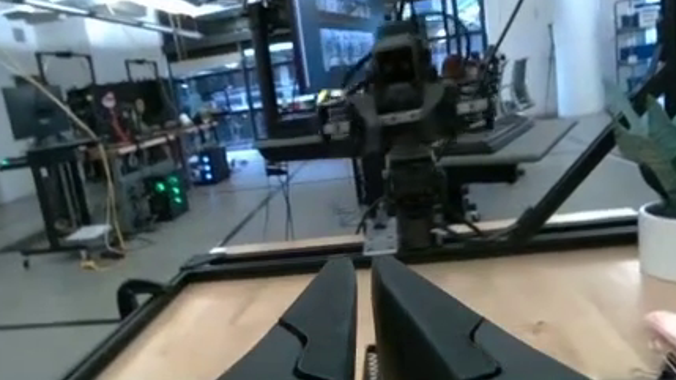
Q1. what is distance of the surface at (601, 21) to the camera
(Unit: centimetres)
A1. 482.5cm

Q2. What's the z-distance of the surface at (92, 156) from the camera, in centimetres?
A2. 427.2cm

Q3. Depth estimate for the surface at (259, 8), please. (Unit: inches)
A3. 58.0in

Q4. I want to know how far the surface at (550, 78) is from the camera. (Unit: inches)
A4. 199.4in

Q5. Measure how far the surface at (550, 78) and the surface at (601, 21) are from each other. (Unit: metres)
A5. 0.647m

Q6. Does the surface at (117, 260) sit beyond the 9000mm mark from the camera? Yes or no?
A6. no

